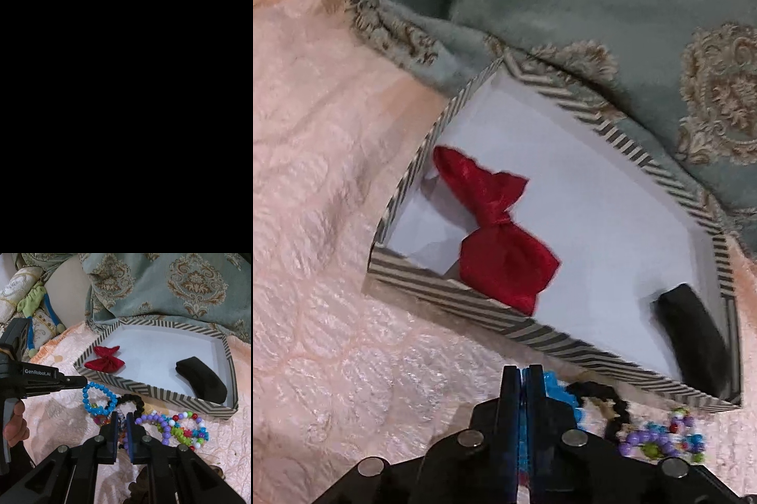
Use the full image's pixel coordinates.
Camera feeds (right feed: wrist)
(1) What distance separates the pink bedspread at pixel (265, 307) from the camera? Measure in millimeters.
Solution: 111 millimeters
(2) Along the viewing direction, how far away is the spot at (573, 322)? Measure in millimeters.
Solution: 202 millimeters
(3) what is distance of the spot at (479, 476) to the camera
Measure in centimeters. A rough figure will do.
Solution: 6 centimeters
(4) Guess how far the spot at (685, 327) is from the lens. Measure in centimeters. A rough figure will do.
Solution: 23 centimeters
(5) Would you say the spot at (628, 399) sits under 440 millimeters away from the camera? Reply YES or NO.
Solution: YES
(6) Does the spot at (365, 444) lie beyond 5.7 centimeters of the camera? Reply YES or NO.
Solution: YES
